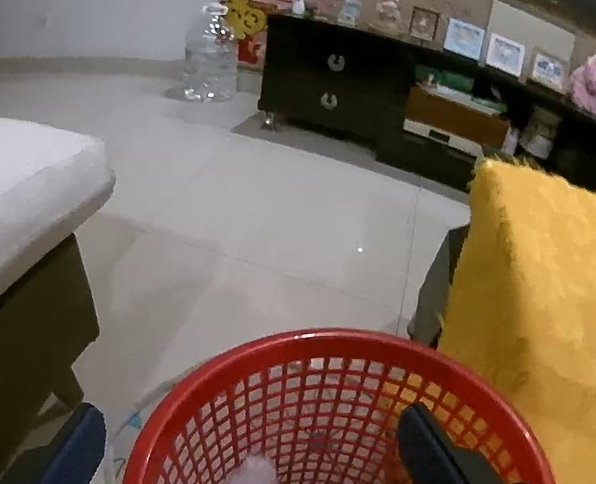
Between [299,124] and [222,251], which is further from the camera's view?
[299,124]

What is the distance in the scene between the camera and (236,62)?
1.72 m

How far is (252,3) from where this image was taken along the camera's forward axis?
162.7 cm

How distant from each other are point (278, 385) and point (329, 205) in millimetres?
927

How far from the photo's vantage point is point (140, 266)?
0.84 meters

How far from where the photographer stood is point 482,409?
210mm

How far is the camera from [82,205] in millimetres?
365

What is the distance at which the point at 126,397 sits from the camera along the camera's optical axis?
1.936 feet

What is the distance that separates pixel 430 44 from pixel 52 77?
1893 millimetres

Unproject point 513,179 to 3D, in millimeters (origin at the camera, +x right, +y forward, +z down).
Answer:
(294, 518, -92)

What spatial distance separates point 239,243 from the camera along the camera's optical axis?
3.128 feet

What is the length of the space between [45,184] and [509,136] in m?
1.55

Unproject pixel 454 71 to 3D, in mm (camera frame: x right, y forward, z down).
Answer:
(524, 1253, -576)

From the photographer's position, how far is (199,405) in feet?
0.64

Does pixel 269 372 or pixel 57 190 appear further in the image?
pixel 57 190

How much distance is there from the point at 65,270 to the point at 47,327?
0.07 metres

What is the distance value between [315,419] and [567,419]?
17.5 centimetres

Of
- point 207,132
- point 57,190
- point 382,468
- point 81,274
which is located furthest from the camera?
point 207,132

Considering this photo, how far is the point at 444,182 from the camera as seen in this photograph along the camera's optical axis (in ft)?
4.61

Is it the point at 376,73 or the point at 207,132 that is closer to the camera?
the point at 376,73

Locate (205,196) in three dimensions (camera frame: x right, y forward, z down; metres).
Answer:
(-0.241, 1.093, -0.122)

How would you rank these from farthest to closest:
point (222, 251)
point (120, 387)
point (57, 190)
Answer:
point (222, 251) > point (120, 387) > point (57, 190)

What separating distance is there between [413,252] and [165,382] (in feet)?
2.24
